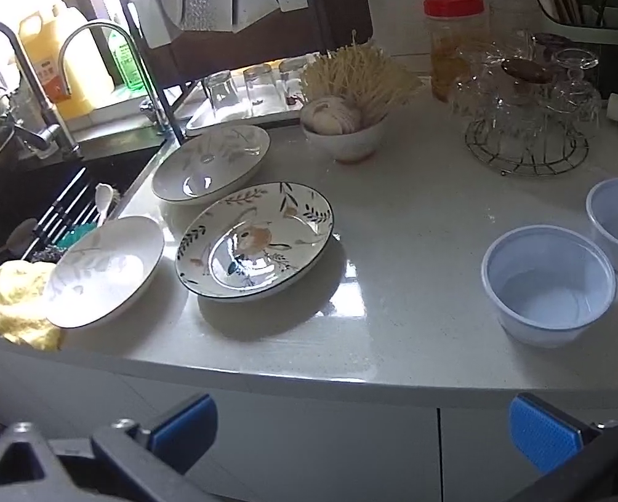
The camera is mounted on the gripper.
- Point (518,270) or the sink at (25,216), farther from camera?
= sink at (25,216)
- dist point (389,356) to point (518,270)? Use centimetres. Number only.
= 14
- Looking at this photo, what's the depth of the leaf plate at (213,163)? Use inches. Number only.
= 27
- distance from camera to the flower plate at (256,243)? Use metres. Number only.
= 0.51
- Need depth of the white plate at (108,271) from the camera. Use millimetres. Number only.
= 561
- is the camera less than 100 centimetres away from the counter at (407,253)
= yes
